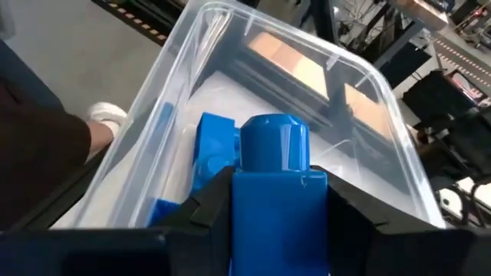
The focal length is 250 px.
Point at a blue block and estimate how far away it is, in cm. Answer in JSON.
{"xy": [278, 188], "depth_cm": 8.2}
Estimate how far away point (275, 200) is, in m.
0.082
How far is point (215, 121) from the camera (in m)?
0.282
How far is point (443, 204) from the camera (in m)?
0.383
